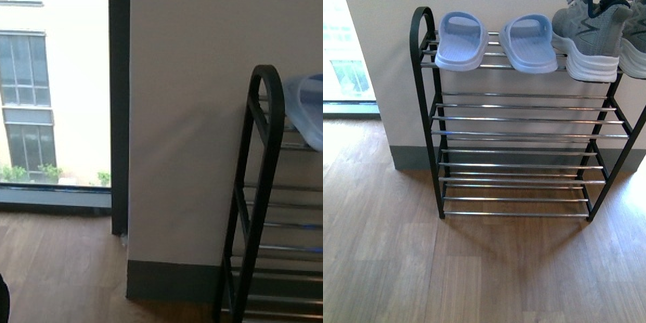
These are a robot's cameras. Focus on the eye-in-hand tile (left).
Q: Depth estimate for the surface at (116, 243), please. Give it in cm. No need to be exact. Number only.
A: 108
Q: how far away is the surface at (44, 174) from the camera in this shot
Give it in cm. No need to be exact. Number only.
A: 131
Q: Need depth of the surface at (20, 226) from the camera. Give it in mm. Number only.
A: 1124
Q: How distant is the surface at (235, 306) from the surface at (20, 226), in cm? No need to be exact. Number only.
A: 71
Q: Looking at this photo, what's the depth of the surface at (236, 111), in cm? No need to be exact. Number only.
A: 67
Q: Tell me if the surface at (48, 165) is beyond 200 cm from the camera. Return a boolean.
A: False
